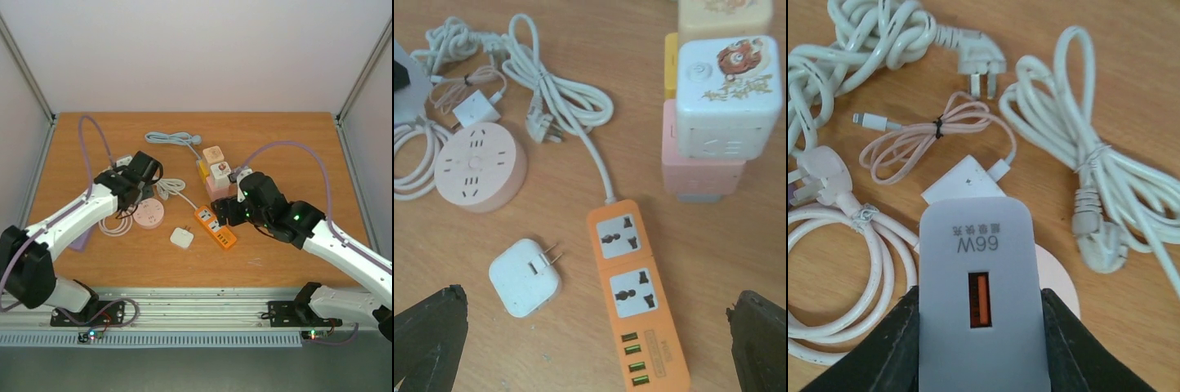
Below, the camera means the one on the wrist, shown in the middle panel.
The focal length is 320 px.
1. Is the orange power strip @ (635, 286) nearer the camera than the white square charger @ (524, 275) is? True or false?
true
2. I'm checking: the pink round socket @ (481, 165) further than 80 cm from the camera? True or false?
false
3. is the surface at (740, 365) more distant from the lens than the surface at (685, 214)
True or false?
false
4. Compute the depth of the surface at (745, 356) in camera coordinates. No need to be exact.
~8 cm
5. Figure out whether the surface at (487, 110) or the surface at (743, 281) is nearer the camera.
the surface at (743, 281)
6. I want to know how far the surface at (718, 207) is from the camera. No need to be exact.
~30 cm
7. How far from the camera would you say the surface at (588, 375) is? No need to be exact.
~28 cm
